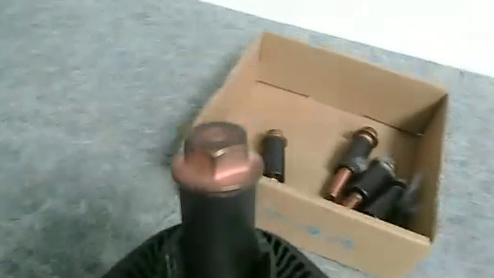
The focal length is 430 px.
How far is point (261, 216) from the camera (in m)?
0.27
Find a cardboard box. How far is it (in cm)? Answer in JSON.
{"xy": [318, 94], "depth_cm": 37.3}
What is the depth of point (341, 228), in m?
0.24
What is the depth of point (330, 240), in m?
0.26
